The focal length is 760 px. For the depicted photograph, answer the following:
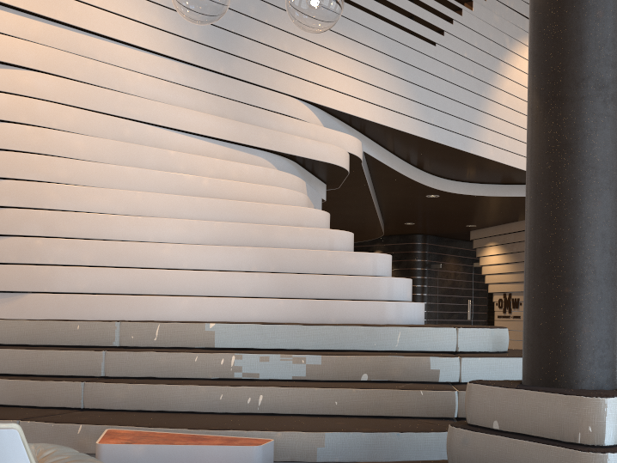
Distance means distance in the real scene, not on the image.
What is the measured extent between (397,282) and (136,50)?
2529 millimetres

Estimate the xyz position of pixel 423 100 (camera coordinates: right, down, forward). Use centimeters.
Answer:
(123, -138, 827)

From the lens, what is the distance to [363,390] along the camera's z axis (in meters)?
4.36

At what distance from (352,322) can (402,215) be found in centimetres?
811

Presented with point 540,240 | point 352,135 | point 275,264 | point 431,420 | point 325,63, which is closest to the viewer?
point 540,240

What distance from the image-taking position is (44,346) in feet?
16.1

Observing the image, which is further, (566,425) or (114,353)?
(114,353)

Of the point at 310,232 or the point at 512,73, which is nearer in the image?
the point at 310,232

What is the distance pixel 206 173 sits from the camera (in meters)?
5.86

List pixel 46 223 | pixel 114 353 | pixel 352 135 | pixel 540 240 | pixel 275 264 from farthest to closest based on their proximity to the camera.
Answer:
pixel 352 135
pixel 275 264
pixel 46 223
pixel 114 353
pixel 540 240

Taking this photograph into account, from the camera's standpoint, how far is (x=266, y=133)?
6452mm

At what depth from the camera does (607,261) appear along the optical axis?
2883mm

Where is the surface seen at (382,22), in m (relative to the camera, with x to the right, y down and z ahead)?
(0.75, -2.07, 7.82)

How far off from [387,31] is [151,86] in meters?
3.05

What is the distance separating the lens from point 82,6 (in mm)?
5367

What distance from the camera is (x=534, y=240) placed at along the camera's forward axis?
9.82 feet

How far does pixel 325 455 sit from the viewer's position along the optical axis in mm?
3835

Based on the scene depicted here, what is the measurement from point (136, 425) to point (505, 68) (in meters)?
7.26

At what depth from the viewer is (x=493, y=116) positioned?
9412 mm

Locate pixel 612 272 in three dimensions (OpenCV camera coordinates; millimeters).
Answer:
(1169, 158, 2891)

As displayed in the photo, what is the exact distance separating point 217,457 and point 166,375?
133 centimetres

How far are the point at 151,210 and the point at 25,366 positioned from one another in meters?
1.35

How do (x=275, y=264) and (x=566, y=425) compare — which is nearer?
(x=566, y=425)
